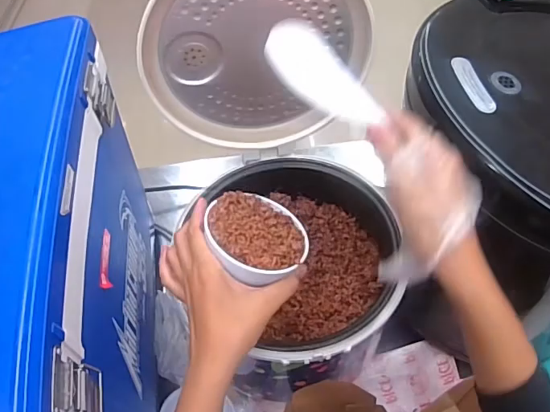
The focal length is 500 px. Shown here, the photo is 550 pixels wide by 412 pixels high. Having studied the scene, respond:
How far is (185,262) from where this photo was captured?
0.415 metres

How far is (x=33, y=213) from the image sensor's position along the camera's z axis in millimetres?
334

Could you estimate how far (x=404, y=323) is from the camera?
66.3 cm

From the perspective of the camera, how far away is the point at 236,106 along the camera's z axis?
1.832 ft

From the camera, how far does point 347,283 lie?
564 mm

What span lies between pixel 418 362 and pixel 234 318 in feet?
1.186

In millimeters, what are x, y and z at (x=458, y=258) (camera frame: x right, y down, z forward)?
(124, 35, 318)

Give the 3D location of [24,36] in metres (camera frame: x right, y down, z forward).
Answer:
(-0.269, -0.185, 0.467)

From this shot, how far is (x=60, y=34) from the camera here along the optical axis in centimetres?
46.3

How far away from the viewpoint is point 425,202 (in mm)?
319

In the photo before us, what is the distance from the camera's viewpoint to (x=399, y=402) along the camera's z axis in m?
0.603

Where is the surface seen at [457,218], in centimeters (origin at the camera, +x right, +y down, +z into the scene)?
(12.1, 0.8, 31.4)

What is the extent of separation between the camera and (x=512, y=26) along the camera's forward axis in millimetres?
502
